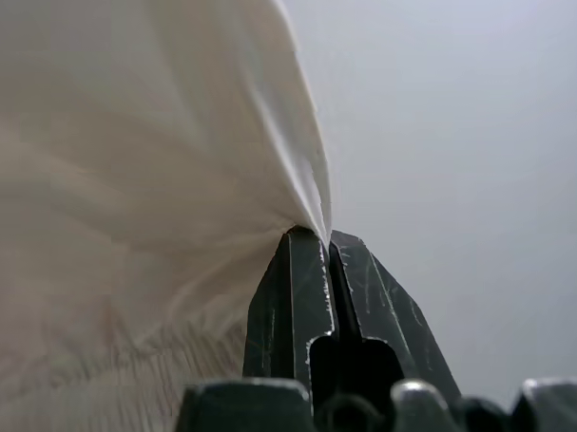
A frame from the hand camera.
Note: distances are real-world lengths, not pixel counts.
[INFO] the spot at pixel 384,274 to the spot at pixel 171,364 straight line: 0.070 m
[INFO] shallower of the spot at pixel 317,250 and the spot at pixel 171,364: The spot at pixel 317,250
[INFO] the spot at pixel 299,230 distance to camera: 0.081 m
[INFO] measured depth of the spot at pixel 306,288: 0.065 m
[INFO] measured depth of the spot at pixel 254,430: 0.040 m
[INFO] dist the spot at pixel 317,250 to the spot at pixel 254,430: 0.040 m
[INFO] the spot at pixel 384,274 camera range: 0.069 m
[INFO] depth of the spot at pixel 399,328: 0.060 m
